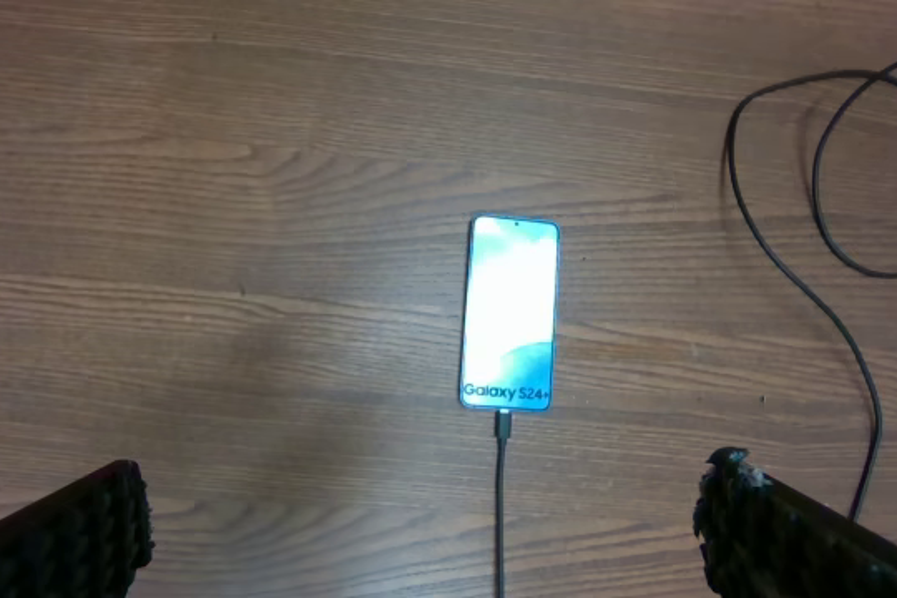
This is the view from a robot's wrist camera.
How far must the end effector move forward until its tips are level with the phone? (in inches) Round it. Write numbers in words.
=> thirteen inches
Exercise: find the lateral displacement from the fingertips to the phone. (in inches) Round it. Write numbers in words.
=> right three inches
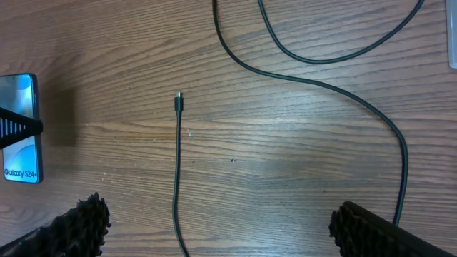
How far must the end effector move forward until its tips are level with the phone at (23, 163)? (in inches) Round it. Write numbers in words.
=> eight inches
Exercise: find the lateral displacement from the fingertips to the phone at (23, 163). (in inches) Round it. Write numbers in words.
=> left twelve inches
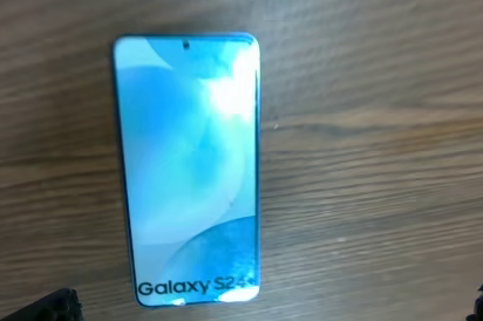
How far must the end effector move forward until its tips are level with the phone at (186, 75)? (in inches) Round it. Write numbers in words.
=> five inches
